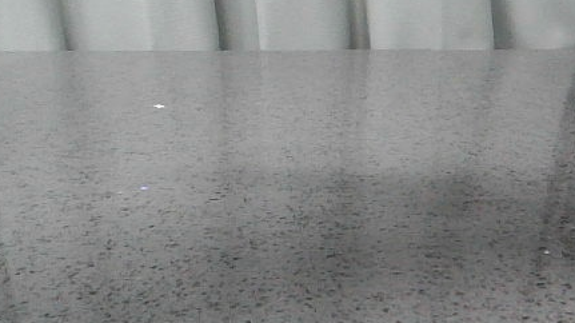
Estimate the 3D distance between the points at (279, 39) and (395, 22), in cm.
11.9
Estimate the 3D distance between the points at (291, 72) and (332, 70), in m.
0.043
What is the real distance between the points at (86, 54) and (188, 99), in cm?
13.3
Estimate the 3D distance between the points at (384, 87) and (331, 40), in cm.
7.5
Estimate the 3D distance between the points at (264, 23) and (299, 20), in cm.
3.6
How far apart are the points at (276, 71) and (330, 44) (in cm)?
6.2
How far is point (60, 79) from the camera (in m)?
0.686
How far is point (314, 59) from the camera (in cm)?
68.0
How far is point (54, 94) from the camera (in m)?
0.692
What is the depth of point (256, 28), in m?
0.697
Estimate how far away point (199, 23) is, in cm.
66.2
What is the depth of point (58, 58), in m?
0.679
